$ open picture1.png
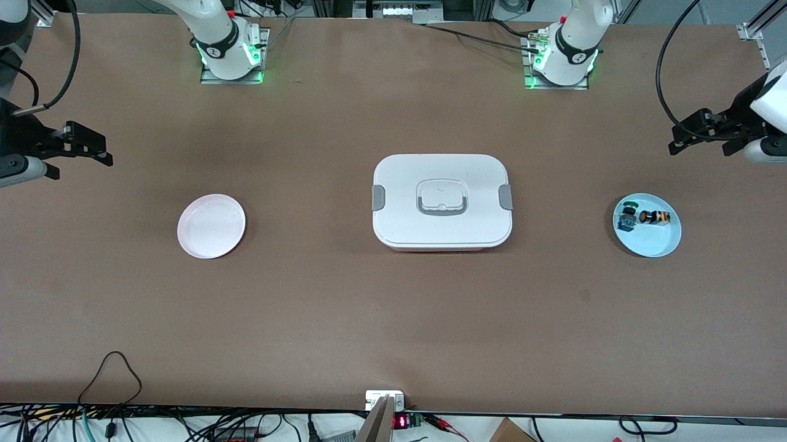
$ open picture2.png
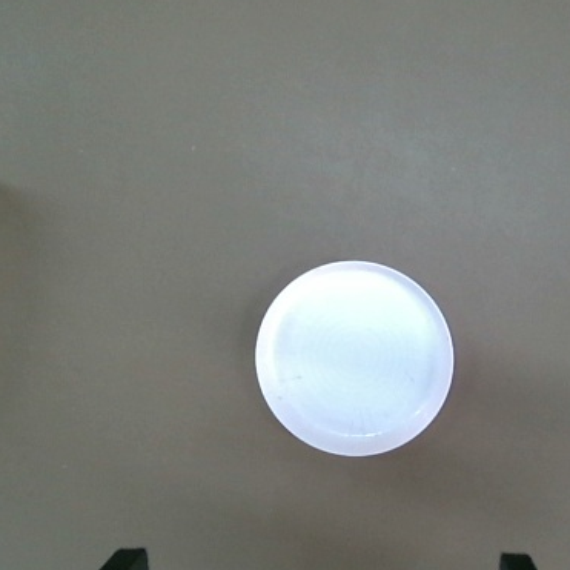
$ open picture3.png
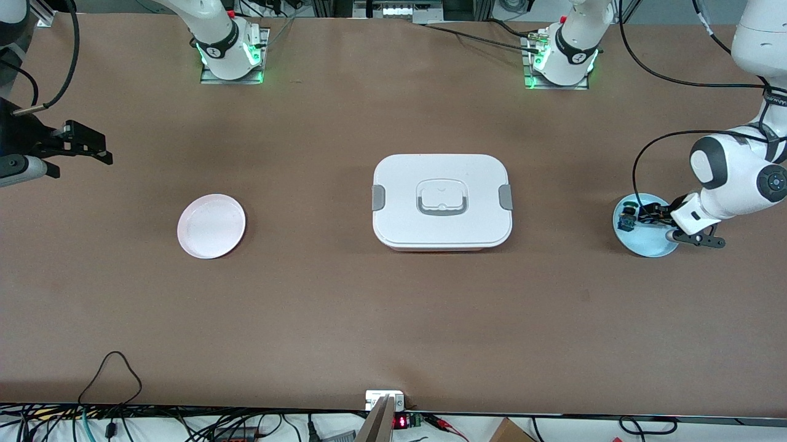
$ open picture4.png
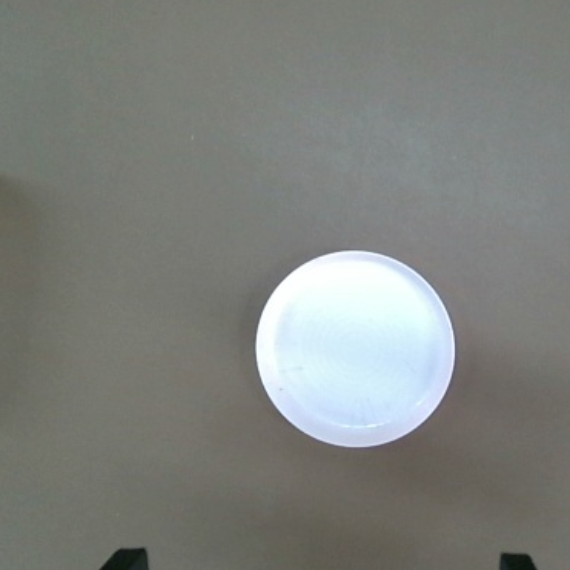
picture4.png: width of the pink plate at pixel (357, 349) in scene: 0.184 meters
